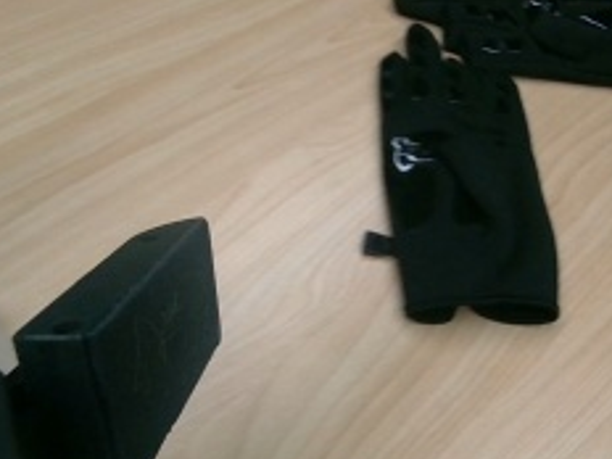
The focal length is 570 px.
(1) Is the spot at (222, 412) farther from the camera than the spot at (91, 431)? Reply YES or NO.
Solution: YES
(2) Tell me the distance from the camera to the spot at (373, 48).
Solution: It's 40.1 cm away.
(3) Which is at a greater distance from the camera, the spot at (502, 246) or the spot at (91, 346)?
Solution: The spot at (502, 246), it's more distant.
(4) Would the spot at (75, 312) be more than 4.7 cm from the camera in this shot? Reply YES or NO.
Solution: YES
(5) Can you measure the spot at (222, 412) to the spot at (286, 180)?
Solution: It comes to 13.6 cm.
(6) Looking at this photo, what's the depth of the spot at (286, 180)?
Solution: Somewhere near 34.0 cm.
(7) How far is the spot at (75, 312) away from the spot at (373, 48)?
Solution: Roughly 35.8 cm.
